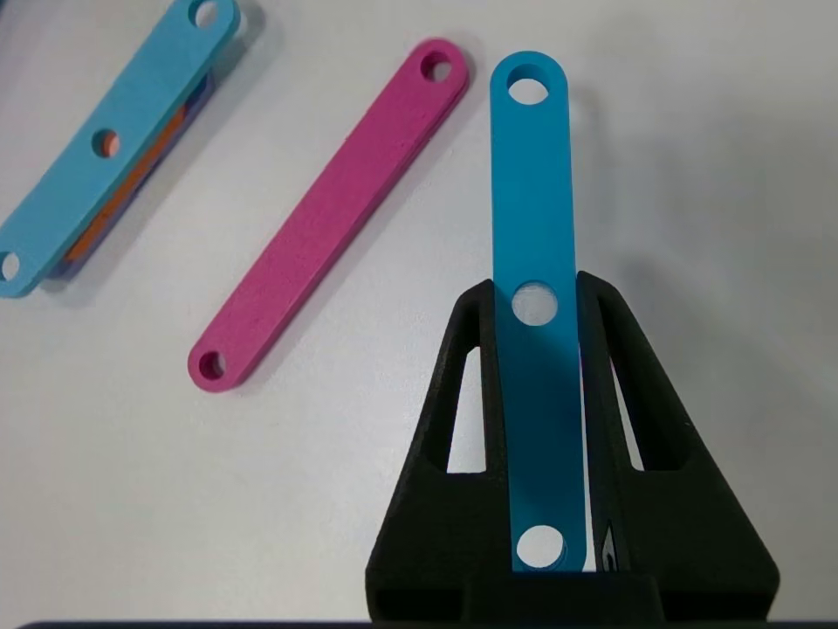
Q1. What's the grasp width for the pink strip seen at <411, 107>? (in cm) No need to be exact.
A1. 2 cm

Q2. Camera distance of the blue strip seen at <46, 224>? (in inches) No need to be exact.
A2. 7 in or so.

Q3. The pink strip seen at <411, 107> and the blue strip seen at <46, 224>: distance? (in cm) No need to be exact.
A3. It comes to 12 cm.

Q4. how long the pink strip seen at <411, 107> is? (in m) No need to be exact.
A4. That's around 0.13 m.

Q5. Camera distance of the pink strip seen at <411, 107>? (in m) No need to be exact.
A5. Estimated at 0.16 m.

